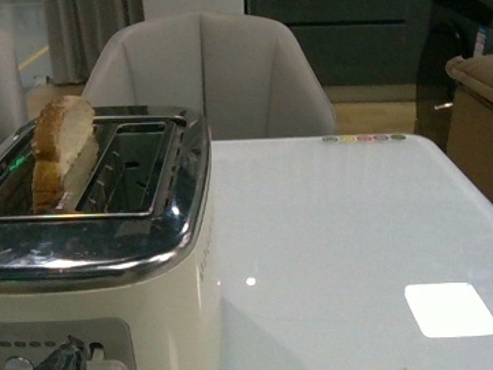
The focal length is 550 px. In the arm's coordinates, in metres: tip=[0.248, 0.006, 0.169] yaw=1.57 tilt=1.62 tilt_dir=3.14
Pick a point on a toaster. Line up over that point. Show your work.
Toaster: pixel (112, 272)
Where the gripper would land: below the image
Error right in the image ~ -0.070 m
Error up in the image ~ 0.135 m
Image right, in the arm's axes = (cos(yaw), sin(yaw)) = (cos(1.57), sin(1.57)) = (0.001, 1.000)
Image up, in the arm's axes = (-sin(yaw), cos(yaw)) = (-1.000, 0.001)
Move = error right * image right + error up * image up = -0.070 * (0.001, 1.000) + 0.135 * (-1.000, 0.001) = (-0.135, -0.070) m
New position = tip + move = (0.248, 0.006) + (-0.135, -0.070) = (0.113, -0.064) m
Distance to move = sqrt((-0.135)**2 + (-0.070)**2) = 0.152 m
Lined up before moving (within 0.02 m)? 0.152 >= 0.02, so no
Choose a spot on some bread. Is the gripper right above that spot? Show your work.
Bread: pixel (64, 142)
Where the gripper would land: below the image
Error right in the image ~ -0.119 m
Error up in the image ~ 0.244 m
Image right, in the arm's axes = (cos(yaw), sin(yaw)) = (cos(1.57), sin(1.57)) = (0.001, 1.000)
Image up, in the arm's axes = (-sin(yaw), cos(yaw)) = (-1.000, 0.001)
Move = error right * image right + error up * image up = -0.119 * (0.001, 1.000) + 0.244 * (-1.000, 0.001) = (-0.244, -0.119) m
New position = tip + move = (0.248, 0.006) + (-0.244, -0.119) = (0.004, -0.113) m
Distance to move = sqrt((-0.244)**2 + (-0.119)**2) = 0.271 m
Lined up (within 0.02 m)? 0.271 >= 0.02, so no
